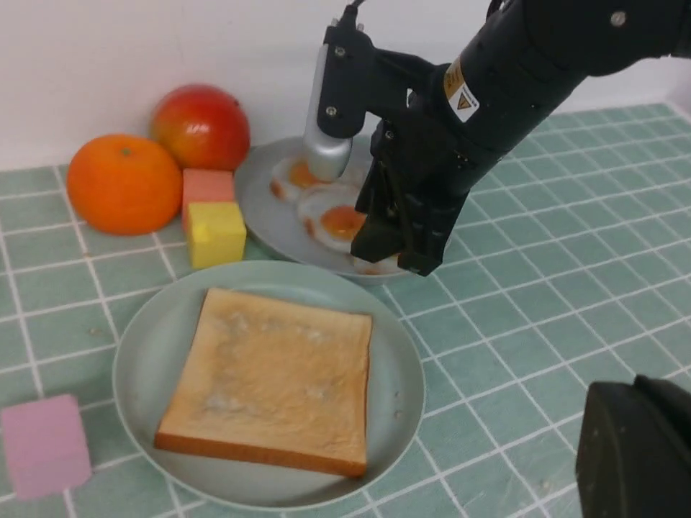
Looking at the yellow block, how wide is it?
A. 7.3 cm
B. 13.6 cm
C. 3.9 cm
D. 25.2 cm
C. 3.9 cm
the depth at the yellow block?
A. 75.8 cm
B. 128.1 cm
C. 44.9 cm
C. 44.9 cm
